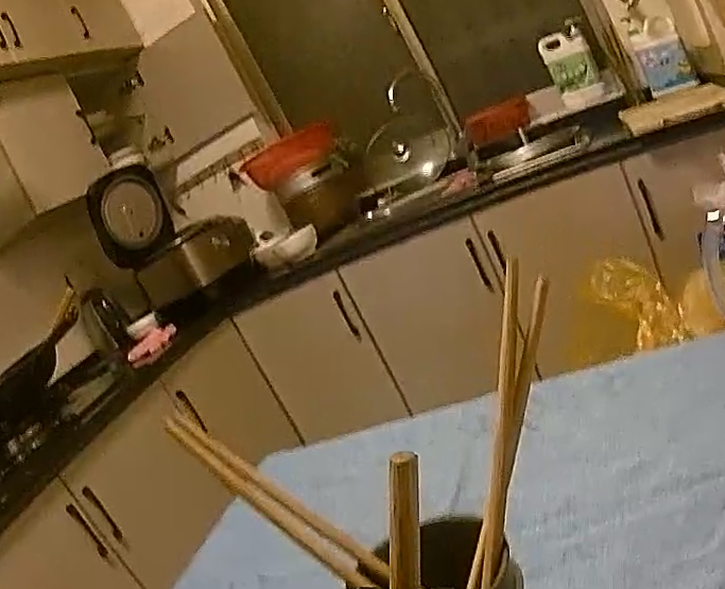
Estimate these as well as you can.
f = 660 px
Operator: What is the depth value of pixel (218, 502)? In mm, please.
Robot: 1451 millimeters
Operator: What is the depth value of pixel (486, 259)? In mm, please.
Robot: 1501 millimeters
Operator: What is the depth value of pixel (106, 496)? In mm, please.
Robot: 1183 millimeters
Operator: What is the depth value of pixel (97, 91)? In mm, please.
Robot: 2076 millimeters
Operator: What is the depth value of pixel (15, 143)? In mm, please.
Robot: 1571 millimeters
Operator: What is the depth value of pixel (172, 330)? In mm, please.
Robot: 1619 millimeters
